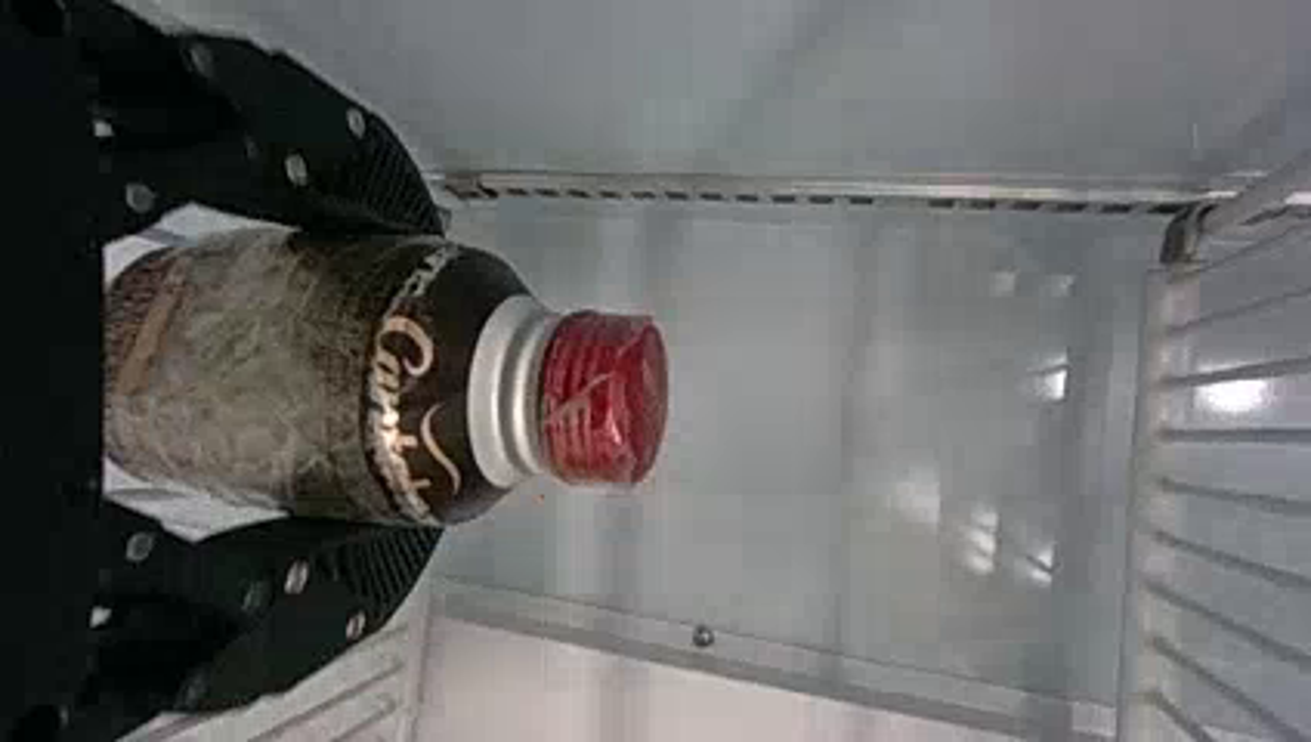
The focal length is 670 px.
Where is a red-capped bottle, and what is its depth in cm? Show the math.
Location: (347, 378)
Endpoints: (376, 521), (393, 240)
Size in the image = √((393 - 376)² + (521 - 240)²) = 282 px
Physical size ≈ 6.3 cm
Distance from the camera = focal length · physical size / size in the image = 670 · 6.3 / 282 = 15.0 cm
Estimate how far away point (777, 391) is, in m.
0.281
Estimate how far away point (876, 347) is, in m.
0.271
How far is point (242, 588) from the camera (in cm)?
11.3
